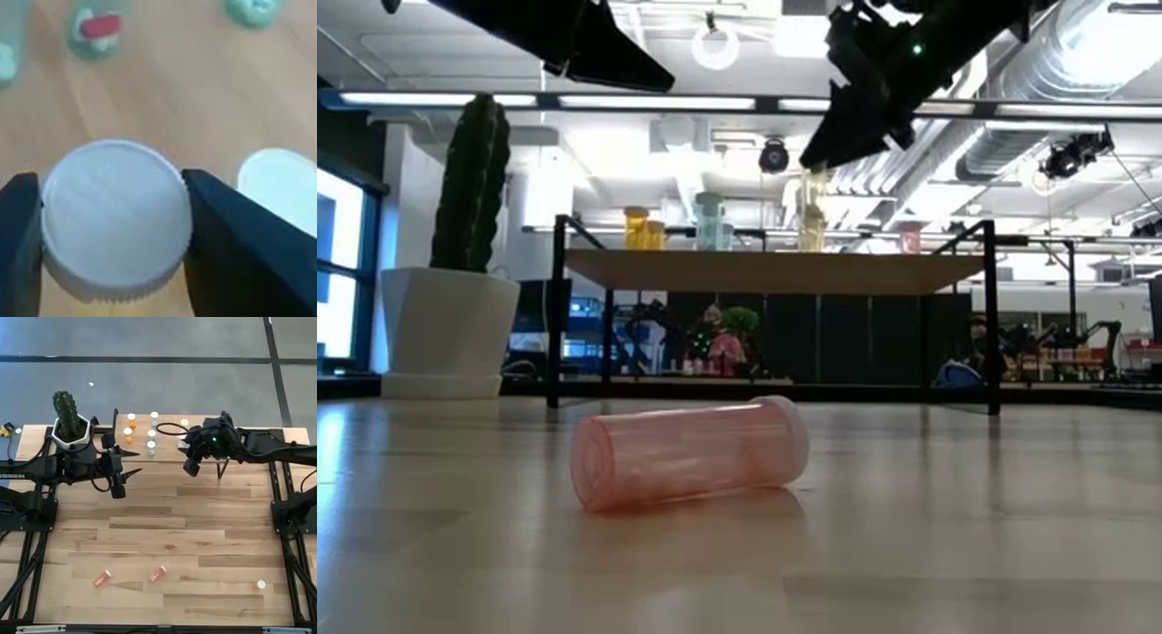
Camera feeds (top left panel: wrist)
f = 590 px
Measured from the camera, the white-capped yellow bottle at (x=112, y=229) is 9.5 cm away.
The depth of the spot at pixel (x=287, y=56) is 26.2 cm.
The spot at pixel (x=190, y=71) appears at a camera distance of 24.4 cm.
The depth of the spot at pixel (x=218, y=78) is 24.6 cm.
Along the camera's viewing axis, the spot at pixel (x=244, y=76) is 25.0 cm out.
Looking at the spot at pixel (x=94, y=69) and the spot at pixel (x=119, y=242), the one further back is the spot at pixel (x=94, y=69).
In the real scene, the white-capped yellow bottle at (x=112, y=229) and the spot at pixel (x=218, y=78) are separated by 16.1 cm, point to point.
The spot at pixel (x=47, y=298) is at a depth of 18.3 cm.
